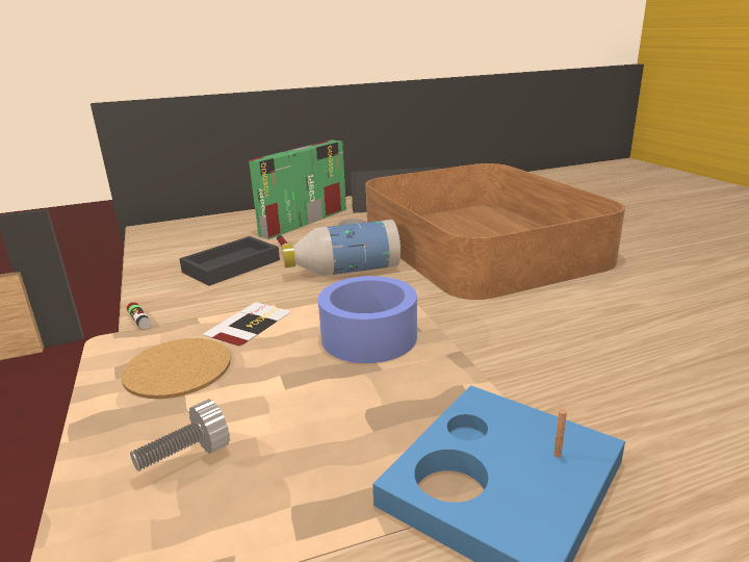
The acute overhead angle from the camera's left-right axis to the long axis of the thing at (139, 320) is 55°.
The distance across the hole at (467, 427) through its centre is 3 cm.
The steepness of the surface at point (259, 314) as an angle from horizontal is 0°.
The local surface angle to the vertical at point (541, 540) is 90°.
